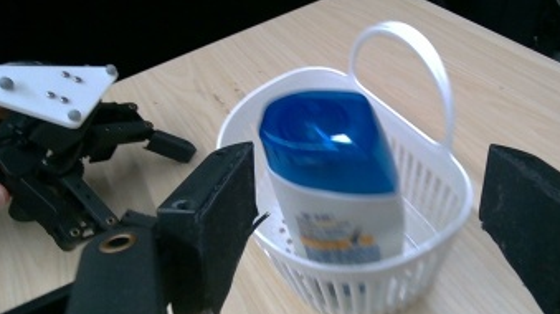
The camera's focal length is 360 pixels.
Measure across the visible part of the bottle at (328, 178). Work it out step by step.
Real size ≈ 5.0 cm
Edge pixels: (274, 192), (392, 162)
Apparent size = √((392 - 274)² + (192 - 162)²) = 122 px
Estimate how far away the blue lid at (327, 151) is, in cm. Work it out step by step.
Real size ≈ 3.9 cm
Edge pixels: (327, 91), (327, 189)
Apparent size = 189 - 91 = 98 px
Distance from the camera = focal length × real size / apparent size = 360 × 3.9 / 98 = 14.3 cm
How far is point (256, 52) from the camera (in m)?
0.464
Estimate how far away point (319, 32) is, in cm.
48.6
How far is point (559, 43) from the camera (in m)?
1.444
